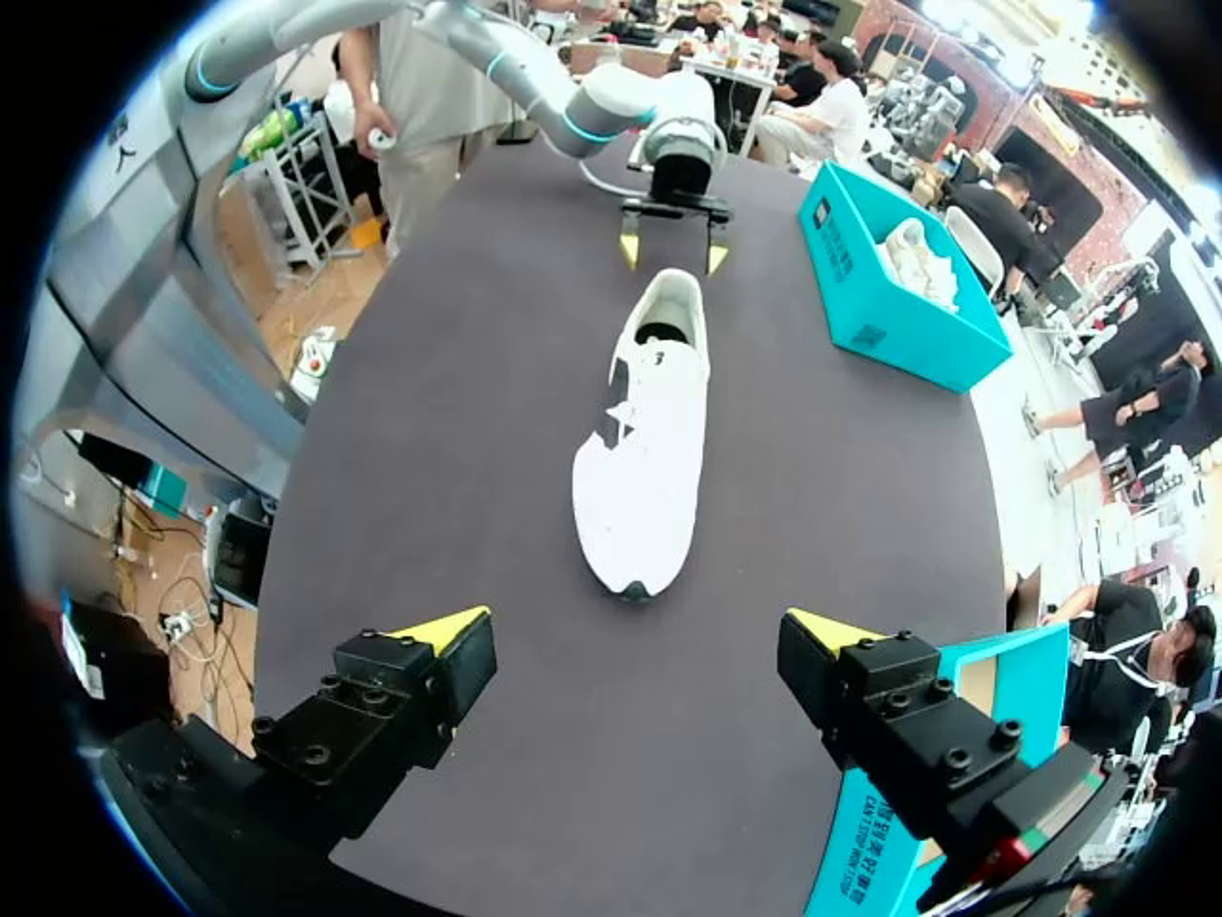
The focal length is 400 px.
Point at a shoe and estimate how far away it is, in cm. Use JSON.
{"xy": [638, 463], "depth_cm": 31.7}
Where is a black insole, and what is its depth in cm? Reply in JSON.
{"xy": [655, 329], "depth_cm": 37.7}
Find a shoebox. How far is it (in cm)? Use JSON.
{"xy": [884, 323], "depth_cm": 43.7}
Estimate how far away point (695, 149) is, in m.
0.351
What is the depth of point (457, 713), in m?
0.080
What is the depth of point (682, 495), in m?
0.321
